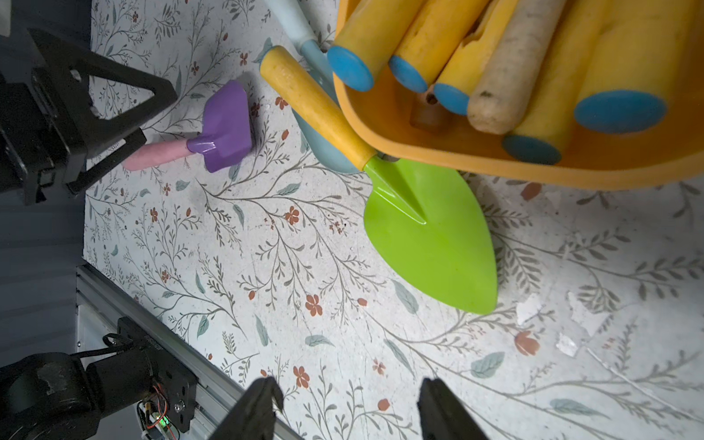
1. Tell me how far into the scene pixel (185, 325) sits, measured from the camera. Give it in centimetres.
36.3 cm.
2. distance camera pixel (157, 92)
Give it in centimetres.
22.4 cm.
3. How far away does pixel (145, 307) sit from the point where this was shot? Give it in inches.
16.4 in.
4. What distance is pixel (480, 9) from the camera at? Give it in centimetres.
14.7 cm.
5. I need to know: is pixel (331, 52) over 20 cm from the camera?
Nope.
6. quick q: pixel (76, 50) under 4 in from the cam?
Nope.
